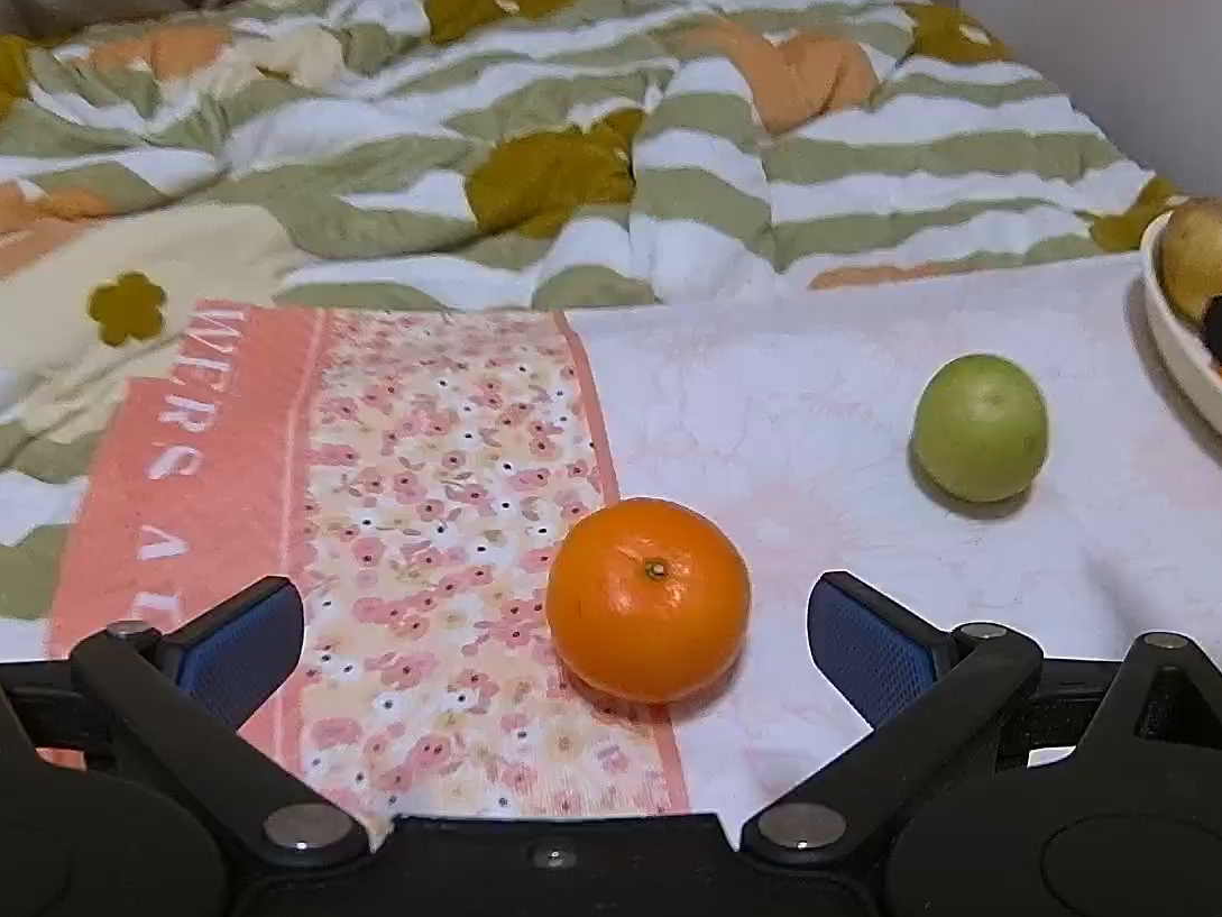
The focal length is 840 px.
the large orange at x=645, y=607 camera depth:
0.215 meters
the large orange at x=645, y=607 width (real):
0.055 meters
